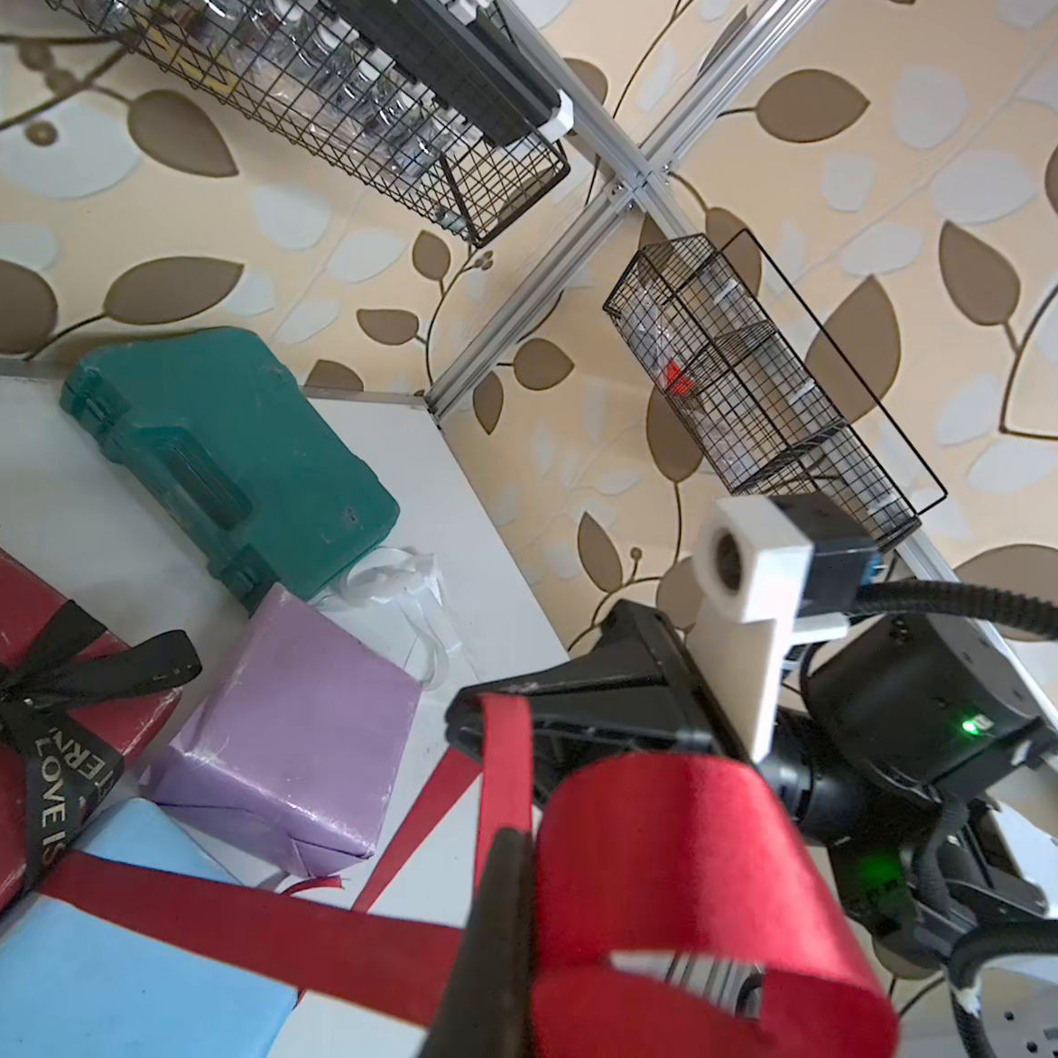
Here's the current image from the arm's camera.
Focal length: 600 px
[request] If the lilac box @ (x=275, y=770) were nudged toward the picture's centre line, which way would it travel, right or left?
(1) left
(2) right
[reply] 2
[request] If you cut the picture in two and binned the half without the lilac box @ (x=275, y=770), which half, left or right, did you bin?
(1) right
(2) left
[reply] 1
